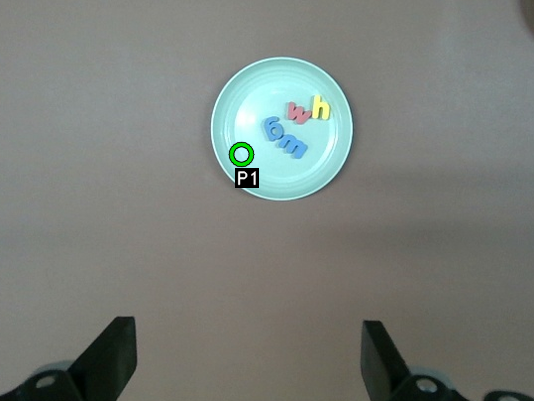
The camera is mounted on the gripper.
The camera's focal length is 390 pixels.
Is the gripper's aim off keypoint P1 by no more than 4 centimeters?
nope
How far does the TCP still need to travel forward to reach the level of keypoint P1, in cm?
around 41 centimeters
